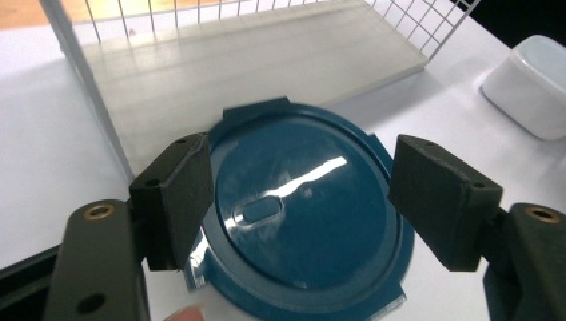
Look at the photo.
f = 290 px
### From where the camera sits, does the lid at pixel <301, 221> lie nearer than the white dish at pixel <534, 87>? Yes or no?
yes

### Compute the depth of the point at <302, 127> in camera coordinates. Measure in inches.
8.0 in

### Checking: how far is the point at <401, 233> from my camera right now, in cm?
18.0 cm

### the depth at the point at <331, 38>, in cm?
36.4 cm

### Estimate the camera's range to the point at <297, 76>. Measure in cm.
31.2 cm

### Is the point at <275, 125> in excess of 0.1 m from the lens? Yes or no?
yes

